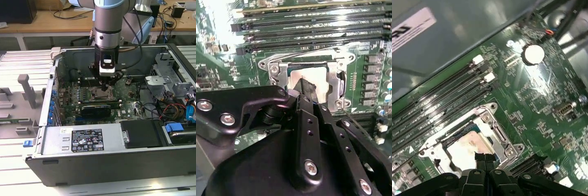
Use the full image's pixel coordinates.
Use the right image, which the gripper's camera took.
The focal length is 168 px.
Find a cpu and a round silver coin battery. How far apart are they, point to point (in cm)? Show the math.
Cpu: pixel (467, 148), depth: about 18.0 cm
Round silver coin battery: pixel (532, 53), depth: about 17.5 cm
Difference in the image plane: about 12.3 cm
Depth difference = 18.0 - 17.5 = 0.5 cm
Total distance = sqrt(difference in the image plane^2 + depth difference^2) = sqrt(12.3^2 + 0.5^2) = 12.3 cm
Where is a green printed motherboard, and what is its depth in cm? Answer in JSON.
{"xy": [542, 99], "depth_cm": 18.5}
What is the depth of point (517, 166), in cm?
18.8
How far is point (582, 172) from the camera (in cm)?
19.2
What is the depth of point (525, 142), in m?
0.189
